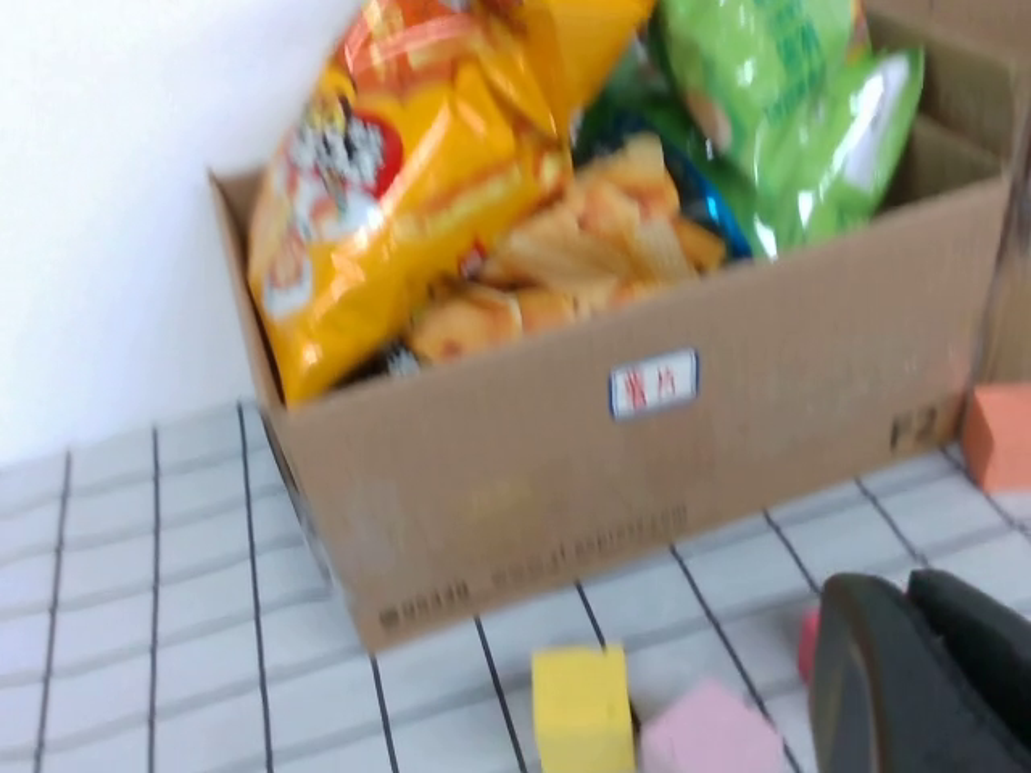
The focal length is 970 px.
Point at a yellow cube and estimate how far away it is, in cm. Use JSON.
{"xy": [582, 699], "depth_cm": 36.7}
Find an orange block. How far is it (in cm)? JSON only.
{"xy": [996, 434], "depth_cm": 44.3}
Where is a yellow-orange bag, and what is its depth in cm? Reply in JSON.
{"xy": [427, 144], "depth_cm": 37.4}
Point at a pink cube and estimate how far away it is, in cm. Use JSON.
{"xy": [706, 733], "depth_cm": 34.9}
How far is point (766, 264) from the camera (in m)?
0.36
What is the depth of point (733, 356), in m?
0.39
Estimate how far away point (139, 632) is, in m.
0.47
